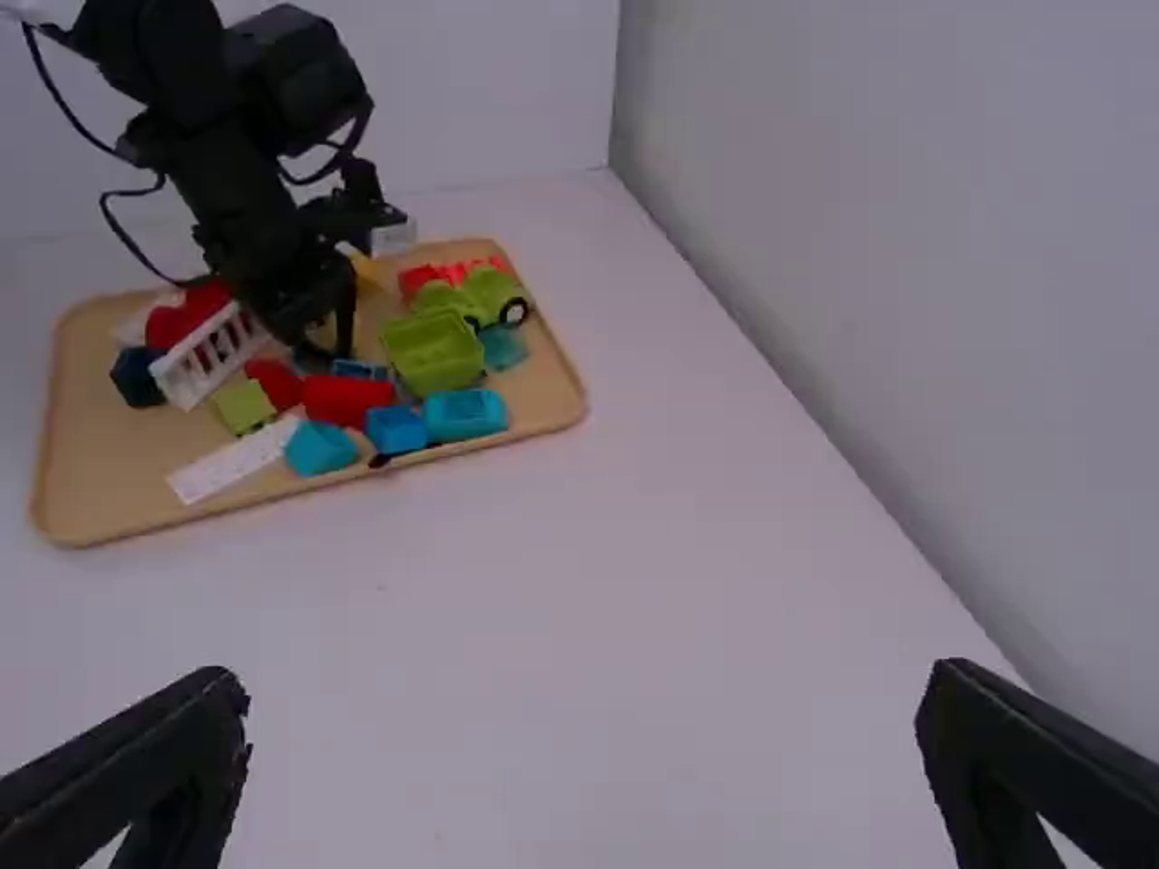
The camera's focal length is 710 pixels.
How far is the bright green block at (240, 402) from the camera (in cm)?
50.1
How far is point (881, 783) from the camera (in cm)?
37.4
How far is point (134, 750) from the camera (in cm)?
7.2
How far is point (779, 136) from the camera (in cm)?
57.0
